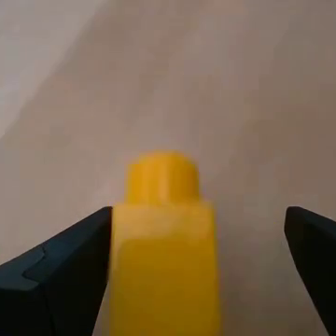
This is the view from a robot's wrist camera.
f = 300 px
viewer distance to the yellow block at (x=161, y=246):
3.6 inches
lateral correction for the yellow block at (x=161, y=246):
left
